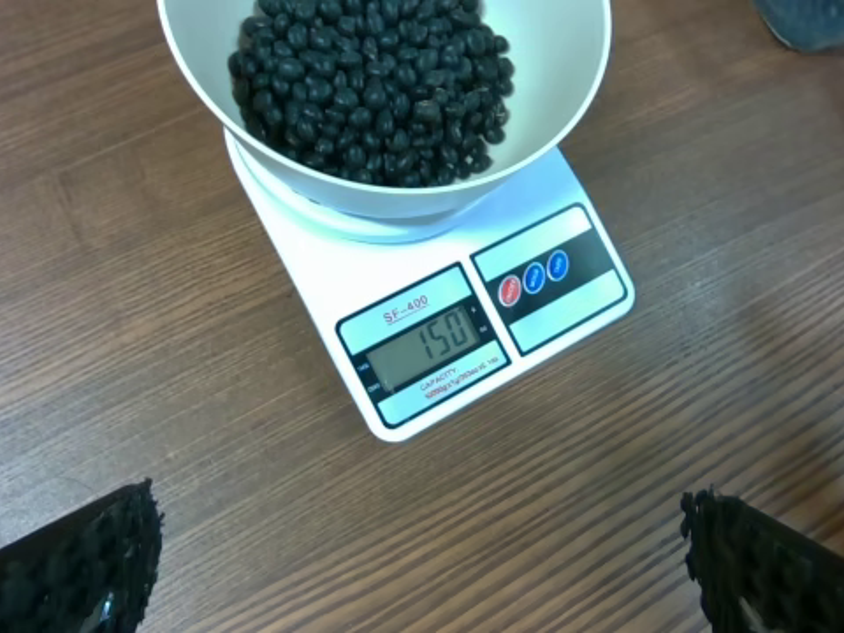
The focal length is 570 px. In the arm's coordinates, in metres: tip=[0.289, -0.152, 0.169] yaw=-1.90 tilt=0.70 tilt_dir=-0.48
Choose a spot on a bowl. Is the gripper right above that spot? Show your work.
Bowl: at (554, 29)
Spot straight below the gripper: (386, 478)
Offset right in the picture: about 0.065 m
Offset up in the picture: about 0.194 m
Picture right, in the arm's axes = (cos(yaw), sin(yaw)) = (cos(-1.90), sin(-1.90)) = (-0.323, -0.946)
Picture up, in the arm's axes = (-sin(yaw), cos(yaw)) = (0.946, -0.323)
Move = offset right * picture right + offset up * picture up = 0.065 * (-0.323, -0.946) + 0.194 * (0.946, -0.323) = (0.163, -0.124) m
Goal = tip + move = (0.289, -0.152) + (0.163, -0.124) = (0.452, -0.276) m
Distance to move = sqrt(0.163^2 + (-0.124)^2) = 0.205 m
Lined up (within 0.02 m)? 0.205 >= 0.02, so no
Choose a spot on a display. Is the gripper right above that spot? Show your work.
Display: at (445, 334)
Spot straight below the gripper: (386, 478)
Offset right in the picture: about 0.026 m
Offset up in the picture: about 0.066 m
Picture right, in the arm's axes = (cos(yaw), sin(yaw)) = (cos(-1.90), sin(-1.90)) = (-0.323, -0.946)
Picture up, in the arm's axes = (-sin(yaw), cos(yaw)) = (0.946, -0.323)
Move = offset right * picture right + offset up * picture up = 0.026 * (-0.323, -0.946) + 0.066 * (0.946, -0.323) = (0.054, -0.046) m
Goal = tip + move = (0.289, -0.152) + (0.054, -0.046) = (0.343, -0.198) m
Distance to move = sqrt(0.054^2 + (-0.046)^2) = 0.071 m
Lined up (within 0.02 m)? 0.071 >= 0.02, so no
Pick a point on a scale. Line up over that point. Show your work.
Scale: at (454, 298)
Spot straight below the gripper: (386, 478)
Offset right in the picture: about 0.029 m
Offset up in the picture: about 0.084 m
Picture right, in the arm's axes = (cos(yaw), sin(yaw)) = (cos(-1.90), sin(-1.90)) = (-0.323, -0.946)
Picture up, in the arm's axes = (-sin(yaw), cos(yaw)) = (0.946, -0.323)
Move = offset right * picture right + offset up * picture up = 0.029 * (-0.323, -0.946) + 0.084 * (0.946, -0.323) = (0.070, -0.055) m
Goal = tip + move = (0.289, -0.152) + (0.070, -0.055) = (0.359, -0.207) m
Distance to move = sqrt(0.070^2 + (-0.055)^2) = 0.089 m
Already lined up (within 0.02 m)? 0.089 >= 0.02, so no
